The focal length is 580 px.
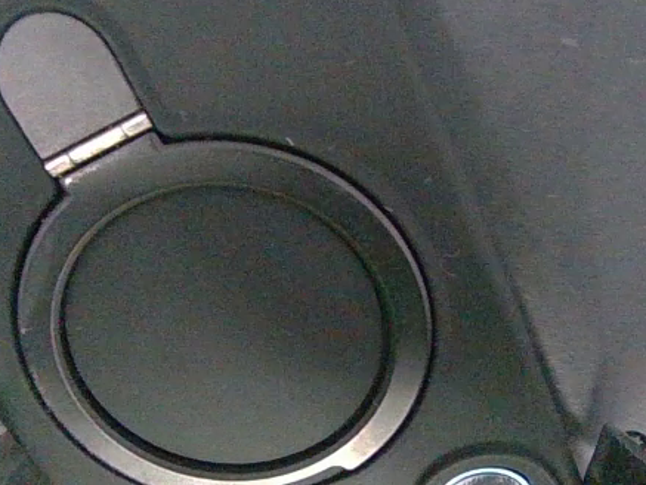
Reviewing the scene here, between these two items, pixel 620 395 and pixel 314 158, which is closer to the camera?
pixel 314 158

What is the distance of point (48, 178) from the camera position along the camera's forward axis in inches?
2.98

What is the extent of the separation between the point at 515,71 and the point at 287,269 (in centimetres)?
4.1

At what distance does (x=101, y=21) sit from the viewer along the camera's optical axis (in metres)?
0.070

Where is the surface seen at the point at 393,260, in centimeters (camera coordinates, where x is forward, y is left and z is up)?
(7.9, -1.0, -0.3)

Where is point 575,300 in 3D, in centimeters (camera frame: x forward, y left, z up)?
(9.2, -4.0, -0.9)

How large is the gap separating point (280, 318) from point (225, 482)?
0.100 ft

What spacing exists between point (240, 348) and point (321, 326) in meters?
0.012

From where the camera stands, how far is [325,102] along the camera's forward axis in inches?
2.87

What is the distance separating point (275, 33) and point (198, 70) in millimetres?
10

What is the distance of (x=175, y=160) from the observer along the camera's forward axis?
0.245 ft

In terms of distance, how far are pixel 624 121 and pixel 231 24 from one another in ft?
0.182

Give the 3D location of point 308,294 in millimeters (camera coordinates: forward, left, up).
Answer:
(81, 2, -7)

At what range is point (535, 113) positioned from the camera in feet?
0.268

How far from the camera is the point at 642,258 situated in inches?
3.51

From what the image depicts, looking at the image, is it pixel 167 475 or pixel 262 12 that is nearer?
pixel 262 12

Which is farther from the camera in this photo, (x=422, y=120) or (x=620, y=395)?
(x=620, y=395)

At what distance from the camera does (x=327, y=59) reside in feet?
0.234

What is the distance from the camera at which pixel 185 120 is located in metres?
0.074

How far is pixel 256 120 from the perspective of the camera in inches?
2.89

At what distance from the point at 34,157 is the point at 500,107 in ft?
0.206
